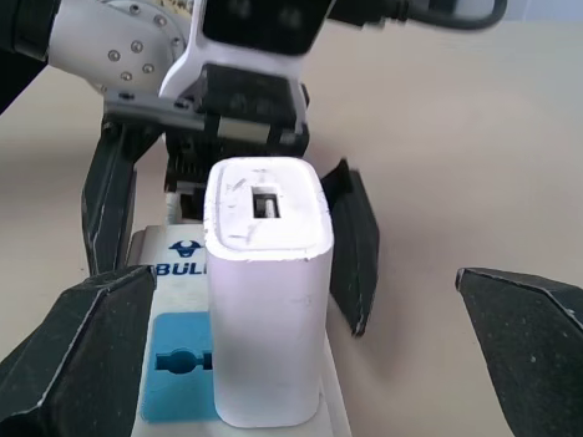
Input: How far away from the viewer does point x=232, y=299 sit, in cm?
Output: 9.0
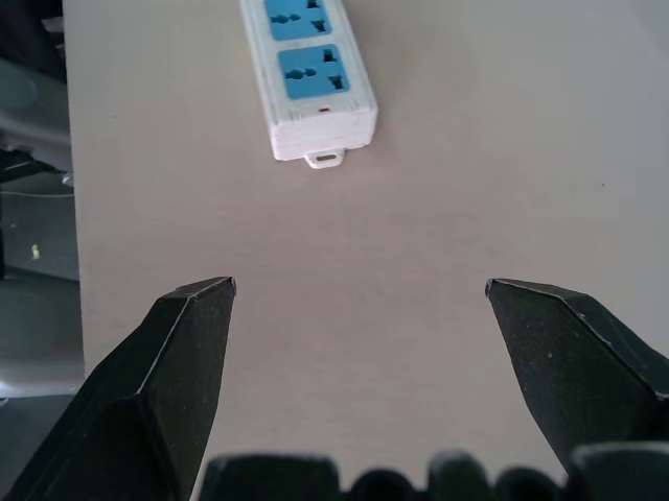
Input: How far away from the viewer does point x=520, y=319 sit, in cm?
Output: 8.9
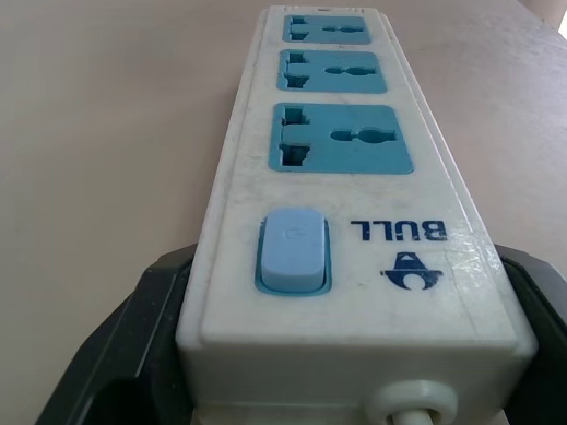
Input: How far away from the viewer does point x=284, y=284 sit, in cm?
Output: 7.1
